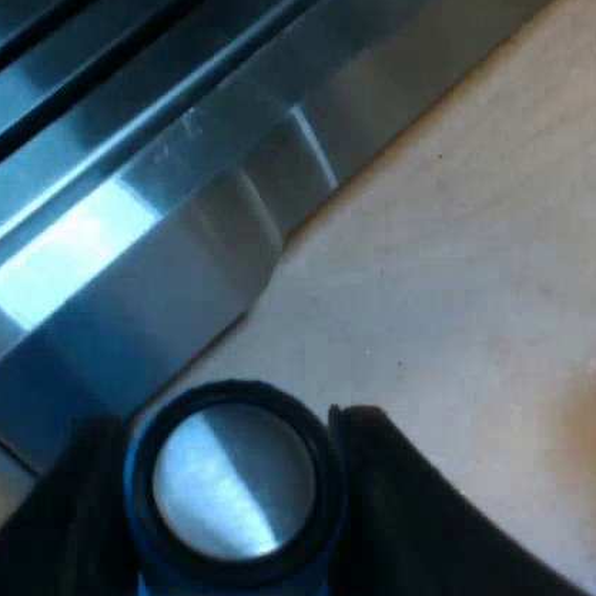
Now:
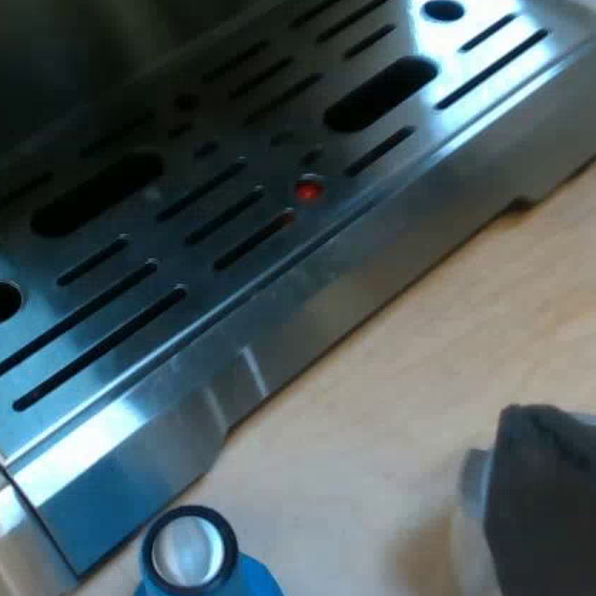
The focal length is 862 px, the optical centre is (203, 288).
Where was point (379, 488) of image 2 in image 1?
[532, 312]
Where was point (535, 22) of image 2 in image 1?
out of view
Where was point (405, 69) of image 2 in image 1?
out of view
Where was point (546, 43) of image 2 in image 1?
out of view
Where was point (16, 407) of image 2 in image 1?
out of view
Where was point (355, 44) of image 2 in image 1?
out of view
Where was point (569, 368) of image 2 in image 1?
out of view
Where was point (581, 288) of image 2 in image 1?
out of view
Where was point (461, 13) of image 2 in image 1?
out of view
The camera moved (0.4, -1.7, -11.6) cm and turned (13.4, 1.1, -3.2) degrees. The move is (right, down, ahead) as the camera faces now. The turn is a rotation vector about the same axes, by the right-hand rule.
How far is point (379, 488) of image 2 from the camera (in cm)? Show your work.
Match in image 1: (532, 312)
Lens distortion: small
Without the rotation = (532, 312) rotated by (-13.4, -1.1, 3.2) degrees = (517, 537)
Shift in x = 517 − 379 = 138 px
Pixels from centre = 517 − 203 = 314 px
Depth = (focal length × move right − pixels from centre × move ahead) / shift = (862 × 0.4 − 314 × (-11.6)) / 138 = (344.8 − (-3642.4)) / 138 = 3987.2 / 138 = 28.9 cm
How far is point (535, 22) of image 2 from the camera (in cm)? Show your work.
Match in image 1: out of view, so can't triangulate
Estimated depth ≈ 35.2 cm
